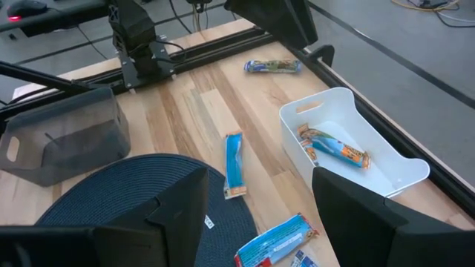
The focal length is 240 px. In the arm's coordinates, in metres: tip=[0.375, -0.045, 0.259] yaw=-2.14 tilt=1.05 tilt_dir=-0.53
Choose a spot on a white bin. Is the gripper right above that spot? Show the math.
White bin: at (395, 171)
Going straight down, the gripper lands: below the image
Offset right in the image ≈ 0.221 m
Offset up in the image ≈ 0.144 m
Image right, in the arm's axes = (cos(yaw), sin(yaw)) = (cos(-2.14), sin(-2.14)) = (-0.539, -0.842)
Image up, in the arm's axes = (-sin(yaw), cos(yaw)) = (0.842, -0.539)
Move = offset right * image right + offset up * image up = 0.221 * (-0.539, -0.842) + 0.144 * (0.842, -0.539) = (0.002, -0.264) m
New position = tip + move = (0.375, -0.045) + (0.002, -0.264) = (0.377, -0.309) m
Length of the move = sqrt(0.002^2 + (-0.264)^2) = 0.264 m
Lined up (within 0.02 m)? 0.264 >= 0.02, so no
